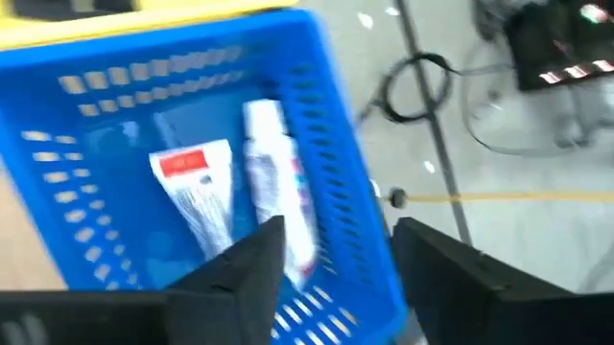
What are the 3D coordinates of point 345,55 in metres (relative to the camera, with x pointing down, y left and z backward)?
(-0.451, -0.144, -1.187)

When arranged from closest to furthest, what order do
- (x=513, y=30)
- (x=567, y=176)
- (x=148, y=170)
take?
(x=148, y=170), (x=513, y=30), (x=567, y=176)

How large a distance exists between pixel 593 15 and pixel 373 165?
1418 mm

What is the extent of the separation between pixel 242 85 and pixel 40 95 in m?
0.088

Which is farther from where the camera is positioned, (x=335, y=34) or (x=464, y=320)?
(x=335, y=34)

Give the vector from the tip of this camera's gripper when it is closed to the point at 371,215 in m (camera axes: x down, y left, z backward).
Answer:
(0.000, -0.020, -0.040)

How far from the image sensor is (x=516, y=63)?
1815 millimetres

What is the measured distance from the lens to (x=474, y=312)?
0.210ft

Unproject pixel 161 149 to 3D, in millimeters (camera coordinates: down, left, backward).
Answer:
(-12, 70, -151)

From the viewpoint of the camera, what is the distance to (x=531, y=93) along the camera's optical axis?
6.118 ft

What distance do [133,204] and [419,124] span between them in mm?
1374

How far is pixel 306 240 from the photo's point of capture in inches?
6.71

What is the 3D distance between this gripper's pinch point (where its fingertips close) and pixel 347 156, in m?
0.046

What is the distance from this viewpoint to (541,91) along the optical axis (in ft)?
6.008

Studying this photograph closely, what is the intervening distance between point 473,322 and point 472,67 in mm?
1814

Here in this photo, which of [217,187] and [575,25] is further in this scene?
[575,25]

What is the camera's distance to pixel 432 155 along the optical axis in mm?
1412

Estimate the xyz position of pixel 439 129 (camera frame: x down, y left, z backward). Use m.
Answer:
(-0.207, -0.608, -1.450)

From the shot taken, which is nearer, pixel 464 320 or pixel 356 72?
pixel 464 320

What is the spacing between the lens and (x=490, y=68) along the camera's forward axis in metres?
1.667

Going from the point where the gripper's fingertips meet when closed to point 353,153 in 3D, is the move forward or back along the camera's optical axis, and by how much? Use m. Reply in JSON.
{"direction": "forward", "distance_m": 0.035}

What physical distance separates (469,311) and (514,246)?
205.6cm

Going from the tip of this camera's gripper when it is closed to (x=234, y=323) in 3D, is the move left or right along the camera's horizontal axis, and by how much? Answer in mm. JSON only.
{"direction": "left", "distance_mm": 24}

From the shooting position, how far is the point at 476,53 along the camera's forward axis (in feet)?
5.279

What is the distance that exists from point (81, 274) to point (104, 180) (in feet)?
0.172

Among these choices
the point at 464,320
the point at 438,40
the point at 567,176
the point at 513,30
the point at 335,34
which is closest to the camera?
the point at 464,320

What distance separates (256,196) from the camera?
0.168m
